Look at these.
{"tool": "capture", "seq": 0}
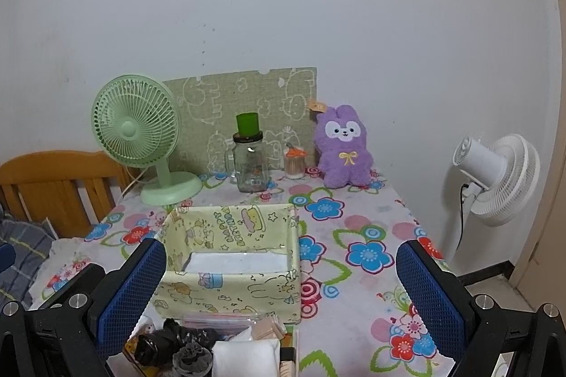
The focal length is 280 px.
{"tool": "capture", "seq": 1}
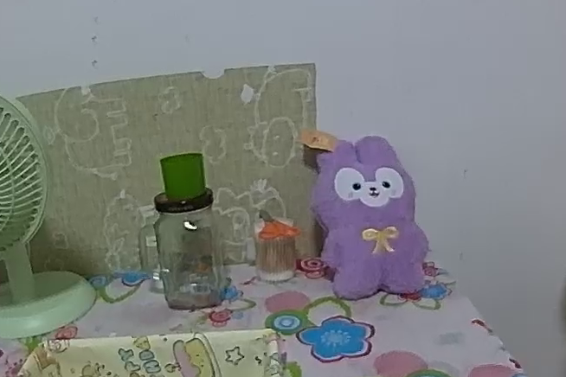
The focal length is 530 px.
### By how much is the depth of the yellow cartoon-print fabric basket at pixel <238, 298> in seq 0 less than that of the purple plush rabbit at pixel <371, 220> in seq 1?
0.354 metres.

